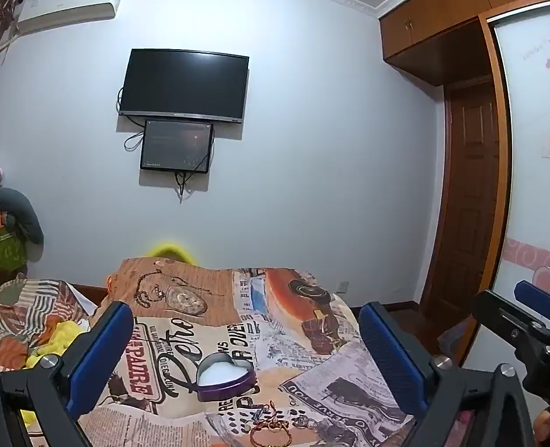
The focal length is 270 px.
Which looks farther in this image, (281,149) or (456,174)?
(456,174)

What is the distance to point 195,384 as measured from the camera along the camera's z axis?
1.314 feet

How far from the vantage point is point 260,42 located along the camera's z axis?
148.7cm

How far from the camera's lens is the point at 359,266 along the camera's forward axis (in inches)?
77.28

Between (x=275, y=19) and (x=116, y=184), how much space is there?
153.2cm

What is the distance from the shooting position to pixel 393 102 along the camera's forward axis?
183.1 cm

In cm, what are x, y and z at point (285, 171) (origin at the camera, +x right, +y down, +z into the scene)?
(7.1, -32.8, 167.0)

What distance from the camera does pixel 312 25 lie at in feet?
5.12

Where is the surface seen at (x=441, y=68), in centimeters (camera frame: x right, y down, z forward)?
(135.4, -120.7, 156.3)

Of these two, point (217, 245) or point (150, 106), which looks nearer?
point (150, 106)

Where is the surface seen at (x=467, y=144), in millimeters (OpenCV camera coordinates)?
(1566, -630, 1697)

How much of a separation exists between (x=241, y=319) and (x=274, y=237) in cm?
103.7

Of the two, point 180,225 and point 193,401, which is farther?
point 180,225

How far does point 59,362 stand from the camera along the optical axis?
2.18 inches

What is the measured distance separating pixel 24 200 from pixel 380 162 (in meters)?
2.40

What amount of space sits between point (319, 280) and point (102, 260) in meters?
1.47

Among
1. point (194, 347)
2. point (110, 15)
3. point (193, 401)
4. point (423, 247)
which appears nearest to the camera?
point (193, 401)

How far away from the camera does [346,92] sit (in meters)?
1.71

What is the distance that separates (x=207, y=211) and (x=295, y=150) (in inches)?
26.38

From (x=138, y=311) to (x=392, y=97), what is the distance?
2.15 meters

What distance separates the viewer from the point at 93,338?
0.07m

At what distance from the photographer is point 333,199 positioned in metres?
1.80

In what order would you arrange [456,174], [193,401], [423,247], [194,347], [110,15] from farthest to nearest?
[423,247] > [456,174] > [110,15] > [194,347] > [193,401]
